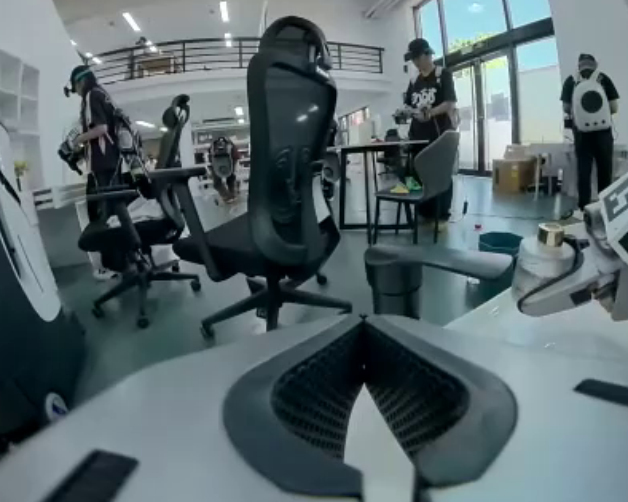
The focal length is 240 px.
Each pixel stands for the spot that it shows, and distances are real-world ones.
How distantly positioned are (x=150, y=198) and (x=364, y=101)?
258.75 inches

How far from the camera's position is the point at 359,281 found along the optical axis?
53.76 inches

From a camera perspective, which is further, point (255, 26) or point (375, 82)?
point (375, 82)

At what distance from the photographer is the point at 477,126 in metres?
3.390

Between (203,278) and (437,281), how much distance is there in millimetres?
1423

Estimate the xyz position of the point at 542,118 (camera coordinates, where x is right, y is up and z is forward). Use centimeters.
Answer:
(337.1, 183.9, 218.8)

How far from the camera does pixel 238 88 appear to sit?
4.272 metres

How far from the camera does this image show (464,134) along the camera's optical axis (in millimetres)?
3737

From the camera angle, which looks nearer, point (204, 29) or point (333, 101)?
point (333, 101)

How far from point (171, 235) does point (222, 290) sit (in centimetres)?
42.4

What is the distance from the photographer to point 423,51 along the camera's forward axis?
50.57 inches

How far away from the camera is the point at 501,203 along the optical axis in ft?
7.170

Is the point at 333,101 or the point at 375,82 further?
the point at 375,82

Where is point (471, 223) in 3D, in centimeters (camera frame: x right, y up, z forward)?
(136.4, 19.1, 181.6)

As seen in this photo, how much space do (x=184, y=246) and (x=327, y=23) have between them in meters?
6.219

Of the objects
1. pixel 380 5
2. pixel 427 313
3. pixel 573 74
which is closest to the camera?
pixel 427 313

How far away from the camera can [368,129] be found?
6090mm

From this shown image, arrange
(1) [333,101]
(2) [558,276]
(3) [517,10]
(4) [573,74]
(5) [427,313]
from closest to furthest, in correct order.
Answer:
(2) [558,276], (1) [333,101], (5) [427,313], (4) [573,74], (3) [517,10]

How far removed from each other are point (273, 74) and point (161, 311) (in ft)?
4.242

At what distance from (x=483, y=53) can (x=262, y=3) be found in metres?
4.958

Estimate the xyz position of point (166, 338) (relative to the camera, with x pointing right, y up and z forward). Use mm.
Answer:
(-678, -418, 1070)

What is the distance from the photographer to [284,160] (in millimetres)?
738

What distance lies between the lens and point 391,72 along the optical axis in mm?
4748
